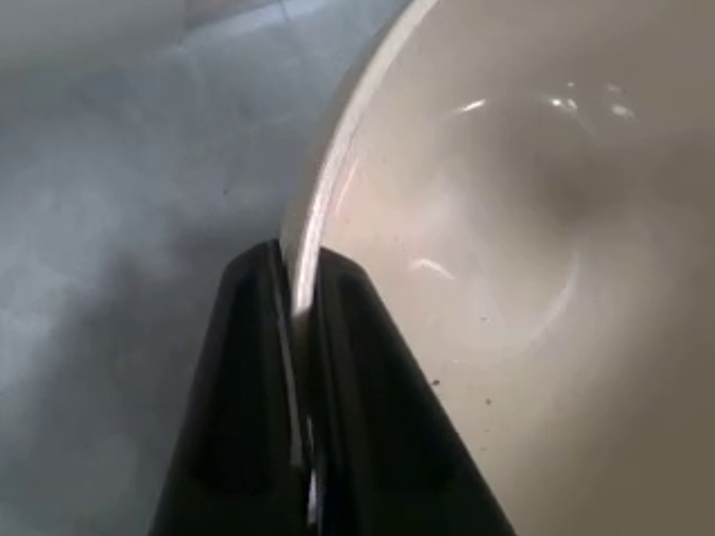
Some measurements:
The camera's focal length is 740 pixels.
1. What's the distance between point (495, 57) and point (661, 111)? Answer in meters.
0.04m
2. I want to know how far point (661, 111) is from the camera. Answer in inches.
7in
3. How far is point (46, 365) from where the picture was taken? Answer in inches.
26in
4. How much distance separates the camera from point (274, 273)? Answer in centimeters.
11cm
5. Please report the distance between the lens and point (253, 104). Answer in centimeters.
72cm
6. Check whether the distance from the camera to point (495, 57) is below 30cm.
yes
